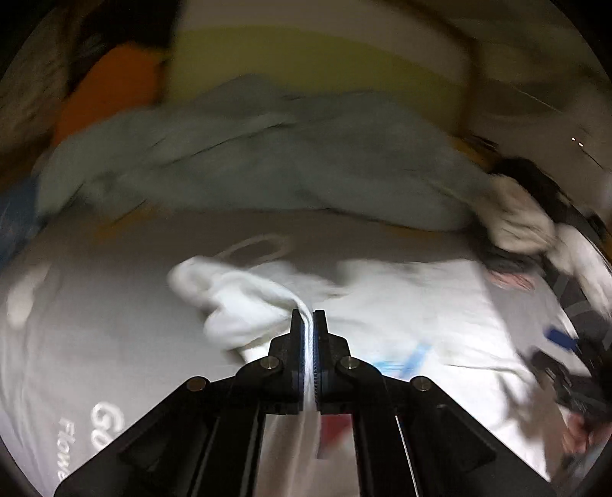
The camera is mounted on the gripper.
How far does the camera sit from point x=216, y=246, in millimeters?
345 mm.
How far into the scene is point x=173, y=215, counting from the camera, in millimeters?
395 mm.
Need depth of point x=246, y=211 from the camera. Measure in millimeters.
447 mm.
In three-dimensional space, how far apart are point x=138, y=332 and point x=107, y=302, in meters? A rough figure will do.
0.07 m.
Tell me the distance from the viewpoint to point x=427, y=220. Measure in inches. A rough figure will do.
19 in.
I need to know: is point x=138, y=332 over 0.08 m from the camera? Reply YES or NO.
YES.
